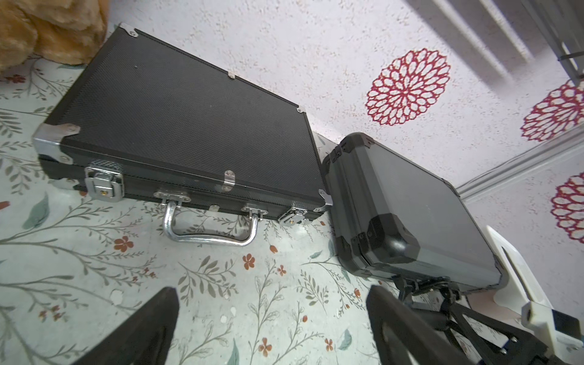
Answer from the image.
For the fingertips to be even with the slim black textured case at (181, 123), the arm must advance 0.164 m.
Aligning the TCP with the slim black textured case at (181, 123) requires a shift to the left.
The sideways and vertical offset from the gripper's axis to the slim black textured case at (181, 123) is 0.105 m to the left and 0.039 m up.
